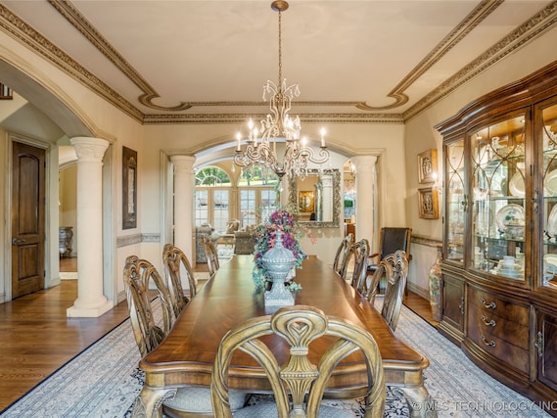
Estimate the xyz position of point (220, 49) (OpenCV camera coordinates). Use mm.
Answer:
(-564, -1554, 3288)

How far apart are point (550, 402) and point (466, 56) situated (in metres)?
3.08

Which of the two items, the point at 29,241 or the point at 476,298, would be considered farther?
the point at 29,241

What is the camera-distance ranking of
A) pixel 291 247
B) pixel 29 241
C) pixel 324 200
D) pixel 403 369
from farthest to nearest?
pixel 324 200
pixel 29 241
pixel 291 247
pixel 403 369

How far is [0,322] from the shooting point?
3860 millimetres

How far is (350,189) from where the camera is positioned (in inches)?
479

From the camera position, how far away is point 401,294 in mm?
1708

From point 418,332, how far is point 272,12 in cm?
330

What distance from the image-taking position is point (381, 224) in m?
5.56

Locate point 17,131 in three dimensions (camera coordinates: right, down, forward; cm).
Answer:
(-386, -114, 498)

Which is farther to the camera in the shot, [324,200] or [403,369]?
[324,200]

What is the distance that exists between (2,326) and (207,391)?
11.6ft

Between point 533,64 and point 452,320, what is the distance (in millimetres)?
2403

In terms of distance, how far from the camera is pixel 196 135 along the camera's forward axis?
18.3ft

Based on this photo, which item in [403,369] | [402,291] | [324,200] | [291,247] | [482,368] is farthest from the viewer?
[324,200]

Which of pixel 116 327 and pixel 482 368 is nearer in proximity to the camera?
pixel 482 368

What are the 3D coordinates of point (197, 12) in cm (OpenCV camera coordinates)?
(-64, -154, 264)

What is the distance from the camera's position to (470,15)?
2708 millimetres

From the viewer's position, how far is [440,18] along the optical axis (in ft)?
9.02

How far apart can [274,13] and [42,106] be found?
2671mm

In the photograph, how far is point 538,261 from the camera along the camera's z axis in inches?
88.5

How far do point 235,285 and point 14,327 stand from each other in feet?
9.78

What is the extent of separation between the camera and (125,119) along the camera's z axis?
16.3ft
